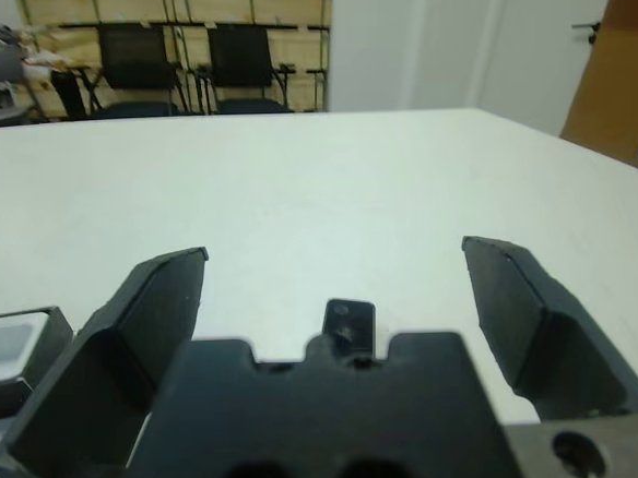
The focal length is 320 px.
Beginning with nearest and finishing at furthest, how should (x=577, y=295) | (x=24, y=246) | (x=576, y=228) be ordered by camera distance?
(x=577, y=295) → (x=24, y=246) → (x=576, y=228)

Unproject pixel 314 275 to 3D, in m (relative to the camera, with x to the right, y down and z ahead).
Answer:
(-0.003, 0.026, 0.226)

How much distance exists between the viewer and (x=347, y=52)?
2.504 m

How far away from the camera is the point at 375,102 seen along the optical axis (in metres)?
2.643

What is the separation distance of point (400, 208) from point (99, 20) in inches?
115.65

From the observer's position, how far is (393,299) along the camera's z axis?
207 millimetres

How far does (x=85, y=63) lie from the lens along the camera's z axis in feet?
7.623

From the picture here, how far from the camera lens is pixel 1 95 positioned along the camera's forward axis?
2.253 metres

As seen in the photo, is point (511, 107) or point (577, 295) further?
point (511, 107)

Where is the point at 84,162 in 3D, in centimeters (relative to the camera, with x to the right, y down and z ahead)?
(-28.3, -9.3, 40.8)

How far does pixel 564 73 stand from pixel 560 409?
244.3 centimetres

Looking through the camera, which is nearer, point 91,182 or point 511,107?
point 91,182

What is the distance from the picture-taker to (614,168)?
17.29 inches

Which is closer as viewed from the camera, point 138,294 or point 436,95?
point 138,294

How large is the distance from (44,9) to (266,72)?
60.49 inches

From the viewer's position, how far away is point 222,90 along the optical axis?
2.416 metres

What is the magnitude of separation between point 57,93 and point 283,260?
2.601m

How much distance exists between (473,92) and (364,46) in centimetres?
89.7

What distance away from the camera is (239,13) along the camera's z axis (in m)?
2.378

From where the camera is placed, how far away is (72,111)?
195.0 centimetres

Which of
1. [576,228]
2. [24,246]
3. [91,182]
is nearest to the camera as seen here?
[24,246]

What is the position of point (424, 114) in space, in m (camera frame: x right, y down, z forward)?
(0.222, -0.262, 0.694)

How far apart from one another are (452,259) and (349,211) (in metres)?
0.108
